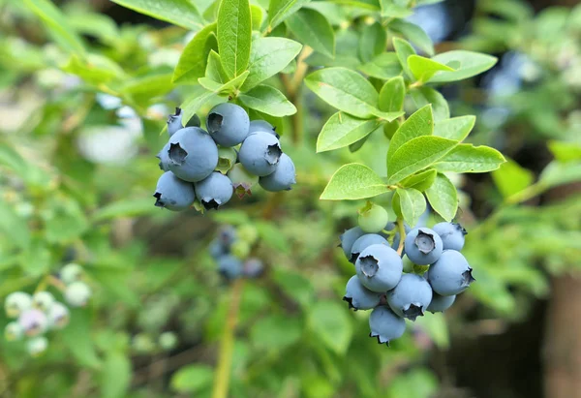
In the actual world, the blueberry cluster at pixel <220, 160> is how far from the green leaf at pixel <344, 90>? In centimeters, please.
roughly 4.7 cm
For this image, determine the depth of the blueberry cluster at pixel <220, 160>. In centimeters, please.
Estimated at 21.4 cm.
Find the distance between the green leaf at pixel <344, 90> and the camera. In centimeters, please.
The camera is 23.8 cm from the green leaf at pixel <344, 90>.
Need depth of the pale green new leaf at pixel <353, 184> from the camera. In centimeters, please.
Maybe 21.7 cm.
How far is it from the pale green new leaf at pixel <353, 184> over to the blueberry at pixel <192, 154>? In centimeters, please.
I'd say 4.5 cm.
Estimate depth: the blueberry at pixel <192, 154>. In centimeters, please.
It's 20.4 cm away.
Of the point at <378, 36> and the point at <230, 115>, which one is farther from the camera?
The farther one is the point at <378, 36>.
